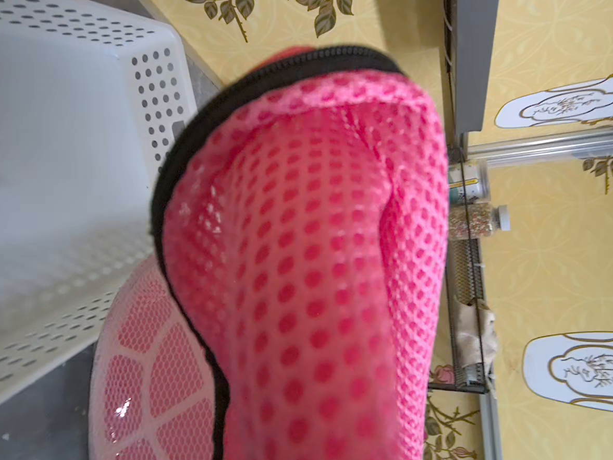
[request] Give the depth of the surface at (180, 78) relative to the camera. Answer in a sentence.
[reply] From the lens, the surface at (180, 78) is about 40.2cm away.
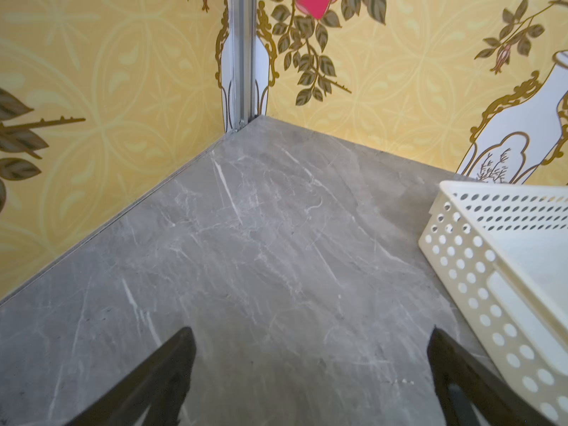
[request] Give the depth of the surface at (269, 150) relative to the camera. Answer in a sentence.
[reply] From the lens, the surface at (269, 150) is about 41.7cm away.
